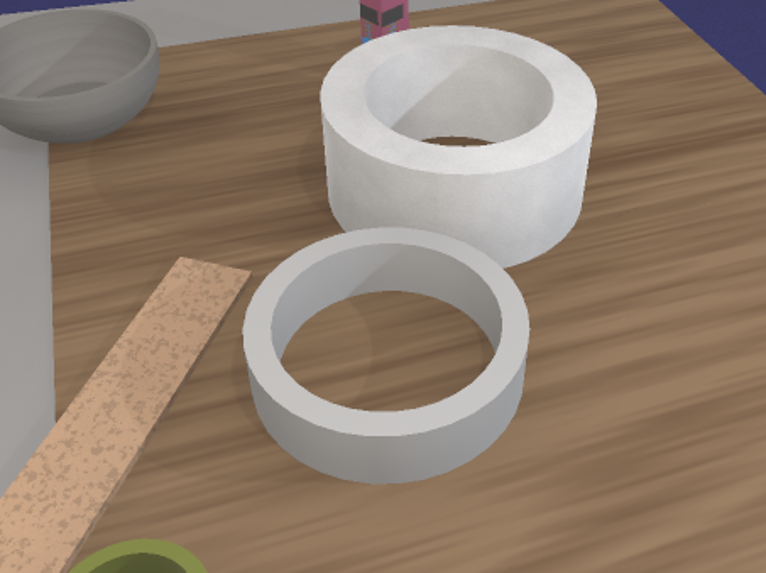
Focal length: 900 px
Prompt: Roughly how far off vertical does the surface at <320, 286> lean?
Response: 0°

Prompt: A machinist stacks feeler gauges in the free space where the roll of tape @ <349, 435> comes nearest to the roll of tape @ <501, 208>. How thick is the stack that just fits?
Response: 4 mm

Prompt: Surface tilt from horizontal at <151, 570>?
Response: 90°

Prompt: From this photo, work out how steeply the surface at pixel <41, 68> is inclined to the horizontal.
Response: 55°

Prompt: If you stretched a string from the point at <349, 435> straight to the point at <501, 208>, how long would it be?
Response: 108 mm

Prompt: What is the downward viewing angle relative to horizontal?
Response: 44°

